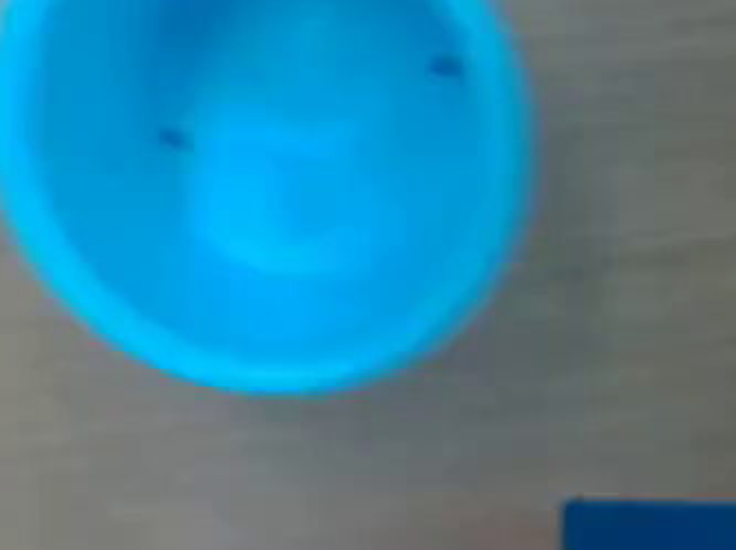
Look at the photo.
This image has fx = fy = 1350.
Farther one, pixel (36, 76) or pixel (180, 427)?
pixel (180, 427)

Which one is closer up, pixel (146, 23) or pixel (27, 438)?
pixel (146, 23)

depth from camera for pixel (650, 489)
~32.9 centimeters

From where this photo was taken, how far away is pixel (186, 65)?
~31.5 centimeters

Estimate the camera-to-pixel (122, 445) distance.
~34.3 centimeters

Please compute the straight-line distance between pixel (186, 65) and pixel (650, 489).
~15.1 centimeters

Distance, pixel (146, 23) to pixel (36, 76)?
~4.7 centimeters

